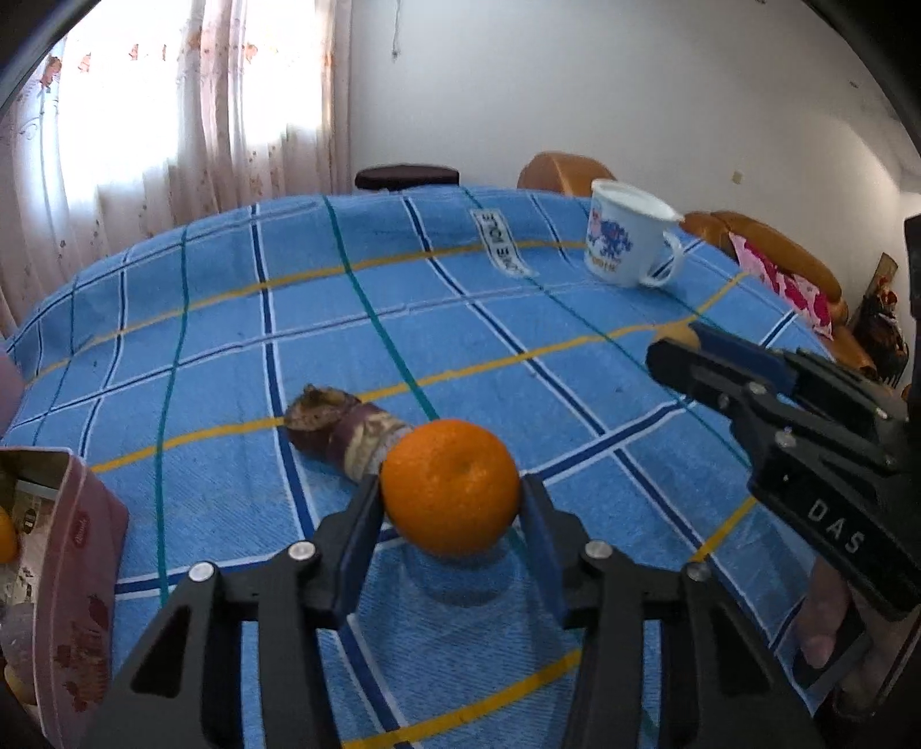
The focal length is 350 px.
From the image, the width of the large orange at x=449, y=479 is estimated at 4.3 centimetres.
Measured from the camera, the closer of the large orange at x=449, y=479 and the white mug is the large orange.
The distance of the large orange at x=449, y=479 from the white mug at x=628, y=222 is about 31.2 centimetres.
